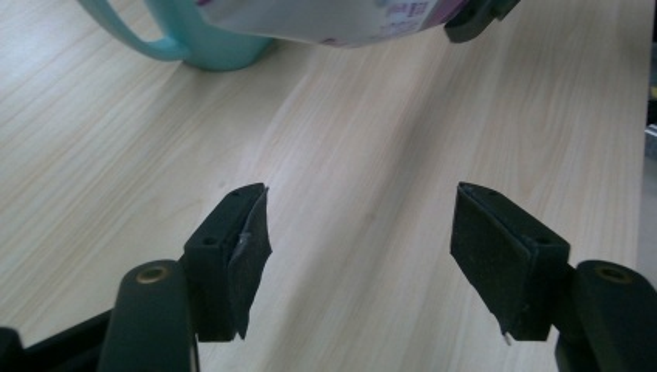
Camera-to-point at [355, 346] range? (in millimetres) No need to be exact.
The camera is 164mm from the point at [355, 346].
The point at [409, 247]: more than 100mm from the lens or not? True or false?
True.
Estimate the distance between the camera and the point at [2, 148]. (in millimetres) No need to be exact.
Depth: 186mm.
